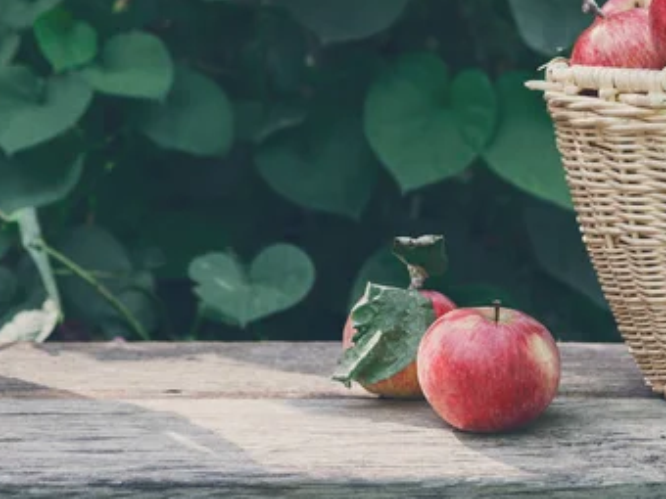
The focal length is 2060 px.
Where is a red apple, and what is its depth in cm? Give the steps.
Pixel: (488, 368)
Edges: (418, 362), (559, 374)
Span in the image = √((559 - 418)² + (374 - 362)²) = 142 px
Physical span ≈ 7.5 cm
Distance from the camera = focal length · physical span / span in the image = 2060 · 7.5 / 142 = 108.8 cm
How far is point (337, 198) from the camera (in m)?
1.502
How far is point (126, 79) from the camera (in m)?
1.434
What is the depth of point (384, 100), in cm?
146.6
